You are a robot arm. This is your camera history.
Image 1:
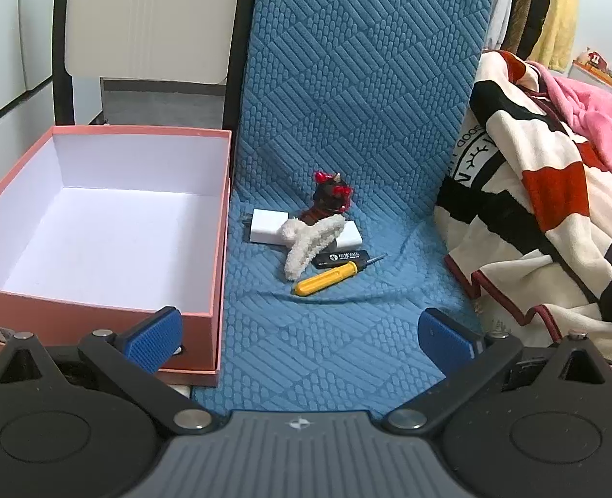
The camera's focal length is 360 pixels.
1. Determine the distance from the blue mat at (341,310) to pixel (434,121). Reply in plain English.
About 33 cm, straight-line.
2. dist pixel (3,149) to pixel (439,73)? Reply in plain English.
Roughly 81 cm.
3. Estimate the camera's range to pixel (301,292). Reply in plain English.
Its depth is about 45 cm.
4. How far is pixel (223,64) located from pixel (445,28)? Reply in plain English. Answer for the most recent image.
approx 34 cm
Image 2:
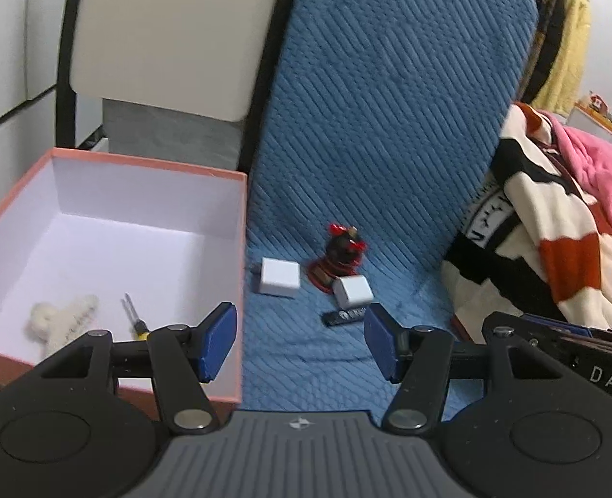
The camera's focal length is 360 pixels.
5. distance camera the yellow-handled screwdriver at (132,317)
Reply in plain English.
The yellow-handled screwdriver at (132,317) sits about 41 cm away.
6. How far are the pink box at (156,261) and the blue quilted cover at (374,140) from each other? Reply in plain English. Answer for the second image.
36 cm or so.
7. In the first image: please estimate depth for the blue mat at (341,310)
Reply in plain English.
The blue mat at (341,310) sits about 45 cm away.
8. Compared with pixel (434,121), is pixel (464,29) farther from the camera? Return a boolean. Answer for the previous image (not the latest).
false
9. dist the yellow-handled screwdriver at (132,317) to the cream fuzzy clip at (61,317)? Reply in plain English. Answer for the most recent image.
10 cm or so.
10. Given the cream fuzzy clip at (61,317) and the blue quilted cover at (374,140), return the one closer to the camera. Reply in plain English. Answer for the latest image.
The cream fuzzy clip is nearer.
